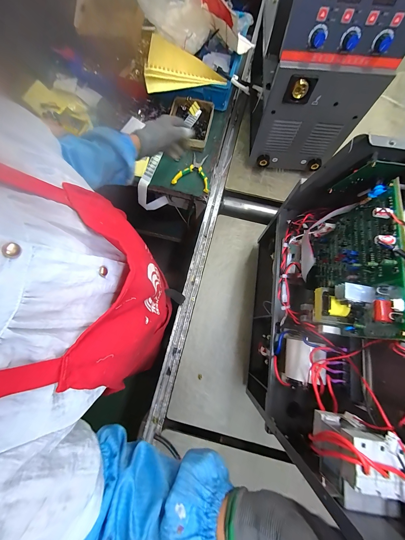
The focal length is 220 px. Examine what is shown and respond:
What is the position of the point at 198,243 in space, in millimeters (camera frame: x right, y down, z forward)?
(-11, -85, 699)

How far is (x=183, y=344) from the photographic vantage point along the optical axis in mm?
623

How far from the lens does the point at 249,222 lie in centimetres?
71.5

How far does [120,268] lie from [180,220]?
936mm

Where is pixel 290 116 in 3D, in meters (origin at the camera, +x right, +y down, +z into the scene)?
(0.222, -0.387, 0.551)

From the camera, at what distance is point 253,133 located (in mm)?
758

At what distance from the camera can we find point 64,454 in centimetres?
20.9

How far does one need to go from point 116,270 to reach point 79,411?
0.474 feet

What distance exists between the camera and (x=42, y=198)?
192 mm

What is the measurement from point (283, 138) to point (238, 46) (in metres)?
0.43

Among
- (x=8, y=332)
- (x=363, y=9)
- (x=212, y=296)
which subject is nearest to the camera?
(x=8, y=332)

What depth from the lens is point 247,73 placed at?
2.981ft

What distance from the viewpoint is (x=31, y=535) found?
176 mm

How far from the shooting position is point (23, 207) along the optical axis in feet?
0.58

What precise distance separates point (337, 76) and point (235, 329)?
63.3 centimetres

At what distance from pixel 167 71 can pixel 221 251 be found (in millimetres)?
604

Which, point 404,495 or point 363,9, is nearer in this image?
point 404,495

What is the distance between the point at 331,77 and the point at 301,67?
74mm

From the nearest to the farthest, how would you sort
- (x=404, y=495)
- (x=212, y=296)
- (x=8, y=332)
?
1. (x=8, y=332)
2. (x=404, y=495)
3. (x=212, y=296)

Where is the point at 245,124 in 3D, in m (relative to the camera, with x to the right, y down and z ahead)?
(0.169, -0.573, 0.862)

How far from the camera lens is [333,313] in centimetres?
28.5

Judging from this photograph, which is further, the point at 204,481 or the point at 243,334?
the point at 243,334

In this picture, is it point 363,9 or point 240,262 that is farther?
point 240,262
